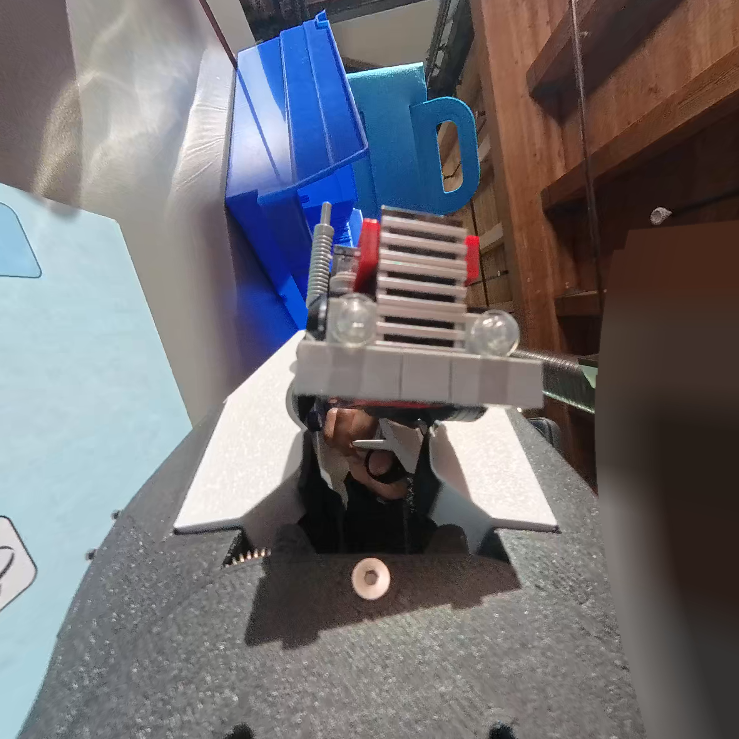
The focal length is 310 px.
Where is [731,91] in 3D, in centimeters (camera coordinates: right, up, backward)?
(201.1, 154.5, -172.0)

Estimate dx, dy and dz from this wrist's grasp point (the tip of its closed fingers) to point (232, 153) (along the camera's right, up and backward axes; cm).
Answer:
(-10.5, 14.8, -8.4)

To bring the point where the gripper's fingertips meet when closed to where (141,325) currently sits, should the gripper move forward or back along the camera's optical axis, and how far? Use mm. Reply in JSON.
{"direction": "back", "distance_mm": 43}

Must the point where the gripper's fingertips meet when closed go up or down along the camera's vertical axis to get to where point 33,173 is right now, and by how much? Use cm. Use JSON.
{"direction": "up", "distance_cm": 3.6}

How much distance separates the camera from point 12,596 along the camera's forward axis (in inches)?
2.35

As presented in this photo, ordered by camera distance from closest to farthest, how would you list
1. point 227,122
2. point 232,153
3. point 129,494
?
point 129,494
point 232,153
point 227,122

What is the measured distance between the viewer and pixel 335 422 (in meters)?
0.284

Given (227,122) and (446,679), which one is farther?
(227,122)

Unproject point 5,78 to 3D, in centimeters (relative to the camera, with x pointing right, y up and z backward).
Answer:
(-9.4, 7.5, -8.0)

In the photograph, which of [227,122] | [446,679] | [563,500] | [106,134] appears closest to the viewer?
[446,679]

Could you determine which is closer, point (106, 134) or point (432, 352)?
point (432, 352)

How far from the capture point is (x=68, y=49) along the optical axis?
0.104m

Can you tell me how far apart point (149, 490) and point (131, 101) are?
0.163 meters

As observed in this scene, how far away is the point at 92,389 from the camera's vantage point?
3.35 inches

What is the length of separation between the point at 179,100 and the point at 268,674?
0.257m

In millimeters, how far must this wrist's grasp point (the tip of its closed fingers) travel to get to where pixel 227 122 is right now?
246

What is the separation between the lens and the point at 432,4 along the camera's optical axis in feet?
13.255

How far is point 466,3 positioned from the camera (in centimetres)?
404.3

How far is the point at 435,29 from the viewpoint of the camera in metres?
4.387

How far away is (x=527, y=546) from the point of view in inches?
2.30

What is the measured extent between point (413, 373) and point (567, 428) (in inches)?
185.28

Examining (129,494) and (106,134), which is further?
(106,134)

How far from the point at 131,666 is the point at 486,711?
1.83 inches

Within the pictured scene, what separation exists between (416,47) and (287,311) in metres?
6.455

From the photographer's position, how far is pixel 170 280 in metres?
0.132

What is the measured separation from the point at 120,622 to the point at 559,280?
14.652 ft

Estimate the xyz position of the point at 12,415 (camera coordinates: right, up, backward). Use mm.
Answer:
(-76, -10, -66)
